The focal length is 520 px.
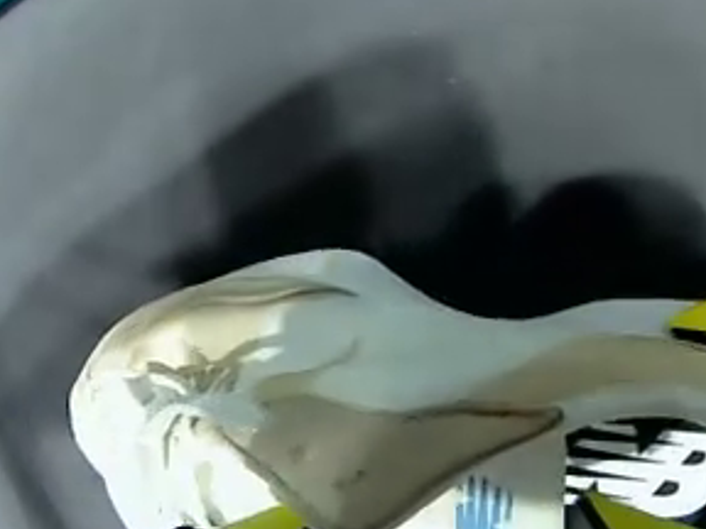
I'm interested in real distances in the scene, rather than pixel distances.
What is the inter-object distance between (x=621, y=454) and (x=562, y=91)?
119 millimetres

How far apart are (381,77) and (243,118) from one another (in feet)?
0.208

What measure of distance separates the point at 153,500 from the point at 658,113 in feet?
0.725

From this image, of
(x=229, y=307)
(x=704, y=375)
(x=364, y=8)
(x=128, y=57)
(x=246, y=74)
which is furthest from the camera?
(x=128, y=57)

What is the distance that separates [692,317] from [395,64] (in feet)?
0.440

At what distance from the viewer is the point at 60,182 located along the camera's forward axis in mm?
278

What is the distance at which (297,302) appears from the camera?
156mm

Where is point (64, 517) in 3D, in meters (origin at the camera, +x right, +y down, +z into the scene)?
(-0.239, 0.184, 0.327)

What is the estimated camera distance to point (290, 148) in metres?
0.205

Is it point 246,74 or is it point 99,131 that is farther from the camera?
point 99,131

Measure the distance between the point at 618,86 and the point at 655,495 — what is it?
0.132 meters

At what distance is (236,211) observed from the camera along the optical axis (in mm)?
219

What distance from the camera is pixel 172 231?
0.236 metres

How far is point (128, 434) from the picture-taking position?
0.170m

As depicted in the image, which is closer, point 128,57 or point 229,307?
point 229,307

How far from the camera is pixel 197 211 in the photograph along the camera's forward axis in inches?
9.00

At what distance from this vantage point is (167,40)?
23.3cm

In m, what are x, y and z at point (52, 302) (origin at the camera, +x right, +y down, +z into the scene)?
(-0.194, 0.019, 0.291)

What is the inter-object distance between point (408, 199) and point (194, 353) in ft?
0.298

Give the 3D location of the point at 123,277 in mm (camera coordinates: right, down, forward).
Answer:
(-122, 5, 255)

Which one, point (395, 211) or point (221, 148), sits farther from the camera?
point (221, 148)

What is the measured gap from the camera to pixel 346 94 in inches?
7.59

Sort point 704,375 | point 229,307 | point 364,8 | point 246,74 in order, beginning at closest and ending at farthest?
point 704,375 < point 229,307 < point 364,8 < point 246,74
